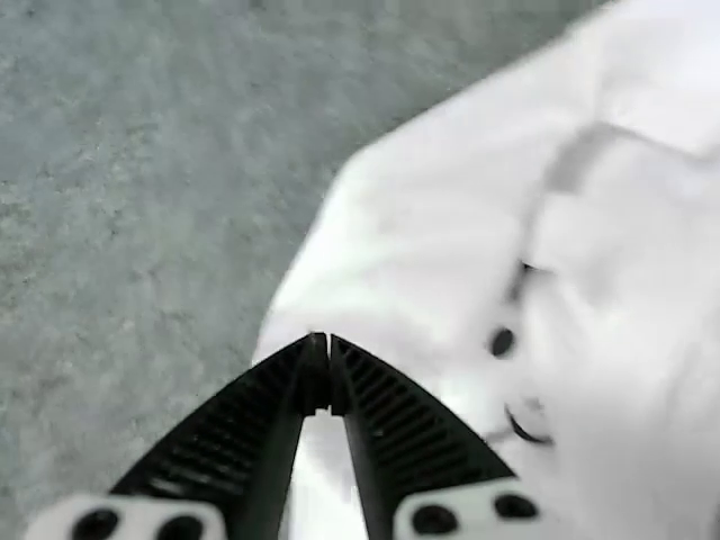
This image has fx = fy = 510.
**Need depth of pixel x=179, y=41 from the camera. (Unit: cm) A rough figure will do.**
20 centimetres

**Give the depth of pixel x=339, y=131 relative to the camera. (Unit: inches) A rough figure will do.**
7 inches

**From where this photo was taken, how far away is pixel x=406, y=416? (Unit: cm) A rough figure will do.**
10 centimetres

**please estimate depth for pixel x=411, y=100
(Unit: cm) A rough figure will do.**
18 centimetres

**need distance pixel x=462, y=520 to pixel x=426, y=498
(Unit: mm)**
6 millimetres

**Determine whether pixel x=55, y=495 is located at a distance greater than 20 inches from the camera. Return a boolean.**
false

